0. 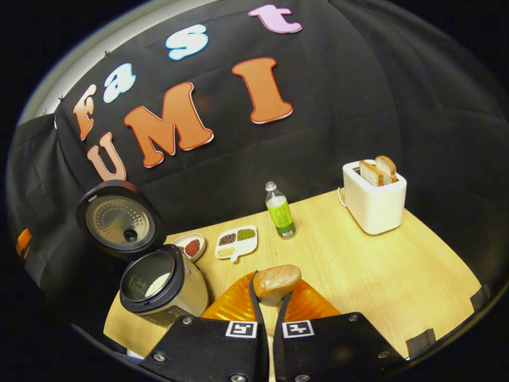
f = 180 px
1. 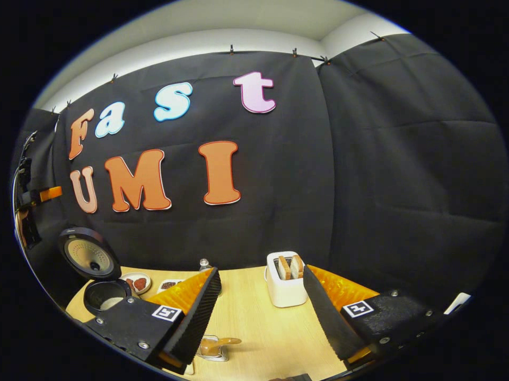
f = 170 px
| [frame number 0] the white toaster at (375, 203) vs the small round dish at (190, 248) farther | small round dish |
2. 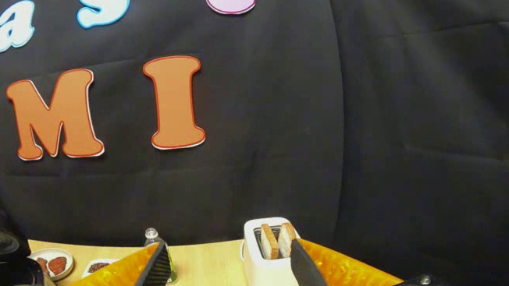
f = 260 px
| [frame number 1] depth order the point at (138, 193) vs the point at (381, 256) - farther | point at (138, 193) |
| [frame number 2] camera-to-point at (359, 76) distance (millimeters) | 796 |
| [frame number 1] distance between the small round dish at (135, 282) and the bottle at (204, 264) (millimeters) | 472 |
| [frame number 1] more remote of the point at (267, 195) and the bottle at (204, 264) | point at (267, 195) |
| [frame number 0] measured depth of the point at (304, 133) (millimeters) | 674 |
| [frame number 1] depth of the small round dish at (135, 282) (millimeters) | 572 |
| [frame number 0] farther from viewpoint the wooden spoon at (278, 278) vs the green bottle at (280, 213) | green bottle |
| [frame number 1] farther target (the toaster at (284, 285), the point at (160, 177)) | point at (160, 177) |
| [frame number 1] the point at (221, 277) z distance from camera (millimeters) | 702 |
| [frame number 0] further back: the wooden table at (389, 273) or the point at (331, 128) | point at (331, 128) |
